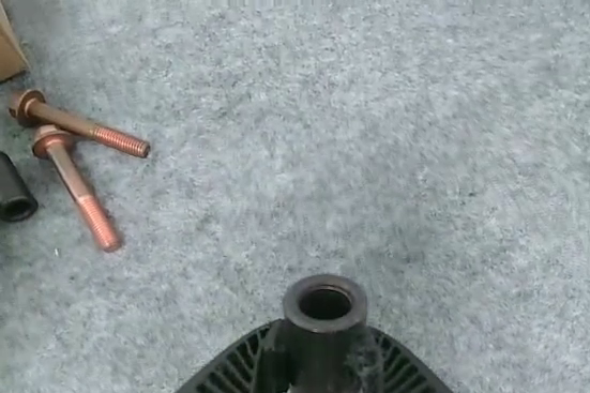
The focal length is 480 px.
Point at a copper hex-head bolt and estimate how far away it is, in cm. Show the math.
Position in the image: (29, 107)
Endpoints: (10, 102), (134, 136)
Size in the image = √((134 - 10)² + (136 - 102)²) = 129 px
True size ≈ 6.6 cm
Distance from the camera = focal length × true size / size in the image = 480 × 6.6 / 129 = 24.6 cm
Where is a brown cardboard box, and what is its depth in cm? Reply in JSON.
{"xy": [13, 59], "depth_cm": 26.7}
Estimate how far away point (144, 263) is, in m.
0.24
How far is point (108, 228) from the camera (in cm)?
24.3
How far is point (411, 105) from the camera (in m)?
0.29
